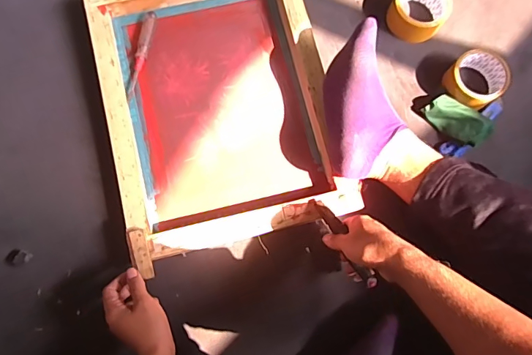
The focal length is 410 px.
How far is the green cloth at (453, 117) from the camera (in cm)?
69.0
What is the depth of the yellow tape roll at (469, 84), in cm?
69.3
